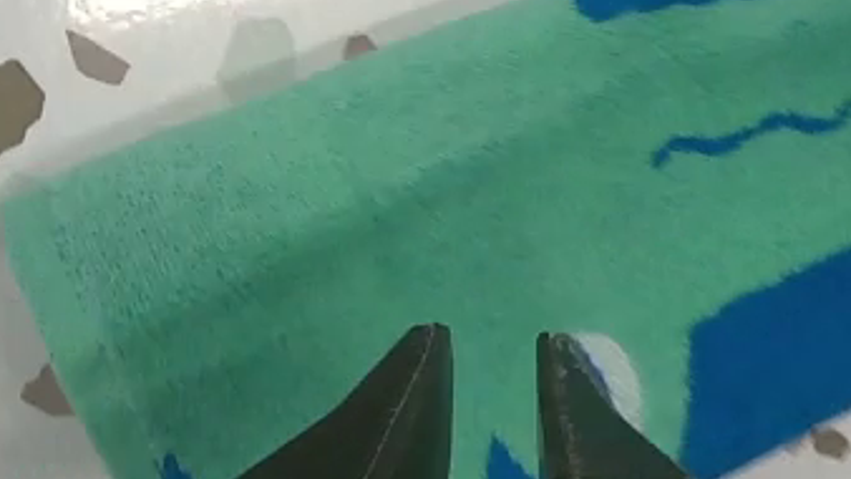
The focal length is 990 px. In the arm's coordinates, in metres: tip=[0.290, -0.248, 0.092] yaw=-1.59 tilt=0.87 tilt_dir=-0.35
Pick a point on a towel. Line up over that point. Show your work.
Towel: pixel (766, 157)
Going straight down, the gripper lands at: (396, 296)
Error right in the image ≈ 0.094 m
Error up in the image ≈ 0.030 m
Image right, in the arm's axes = (cos(yaw), sin(yaw)) = (cos(-1.59), sin(-1.59)) = (-0.019, -1.000)
Image up, in the arm's axes = (-sin(yaw), cos(yaw)) = (1.000, -0.019)
Move = error right * image right + error up * image up = 0.094 * (-0.019, -1.000) + 0.030 * (1.000, -0.019) = (0.028, -0.095) m
Target = tip + move = (0.290, -0.248) + (0.028, -0.095) = (0.318, -0.343) m
Length of the move = sqrt(0.028^2 + (-0.095)^2) = 0.099 m
Lined up to begin with (within 0.02 m)? 0.099 >= 0.02, so no
